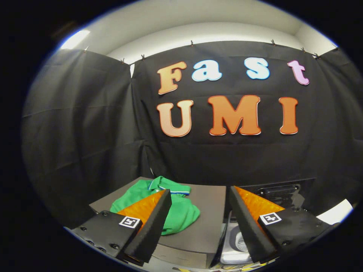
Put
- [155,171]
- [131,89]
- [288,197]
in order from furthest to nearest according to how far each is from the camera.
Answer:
[155,171] → [131,89] → [288,197]

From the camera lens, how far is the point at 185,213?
0.231 metres

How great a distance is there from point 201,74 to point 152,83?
0.485m

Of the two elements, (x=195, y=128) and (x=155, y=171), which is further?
(x=155, y=171)

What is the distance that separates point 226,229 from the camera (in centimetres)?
35.2

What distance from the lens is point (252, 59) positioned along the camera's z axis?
708mm

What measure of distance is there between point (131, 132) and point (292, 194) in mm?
1252

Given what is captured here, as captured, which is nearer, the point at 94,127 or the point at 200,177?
the point at 94,127

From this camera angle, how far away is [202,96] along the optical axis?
36.28 inches

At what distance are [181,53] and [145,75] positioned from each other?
0.440 m

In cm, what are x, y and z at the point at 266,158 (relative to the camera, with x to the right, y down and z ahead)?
(63.4, 19.3, 76.6)

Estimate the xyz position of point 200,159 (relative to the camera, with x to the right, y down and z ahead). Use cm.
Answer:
(15.4, 23.0, 100.9)

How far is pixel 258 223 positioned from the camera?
5.3cm

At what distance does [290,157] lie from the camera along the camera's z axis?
0.674 meters

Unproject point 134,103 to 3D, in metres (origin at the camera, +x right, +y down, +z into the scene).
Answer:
(-0.470, -0.370, 1.132)

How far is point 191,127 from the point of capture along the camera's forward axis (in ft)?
3.267

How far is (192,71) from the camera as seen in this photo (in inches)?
36.79

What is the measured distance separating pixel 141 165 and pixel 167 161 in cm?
26.6

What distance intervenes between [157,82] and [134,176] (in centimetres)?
103.7

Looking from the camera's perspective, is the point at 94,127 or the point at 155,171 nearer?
the point at 94,127

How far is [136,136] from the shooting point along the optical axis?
113.9 cm

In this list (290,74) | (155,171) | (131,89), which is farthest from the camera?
(155,171)

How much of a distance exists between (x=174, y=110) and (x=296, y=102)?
3.361 ft
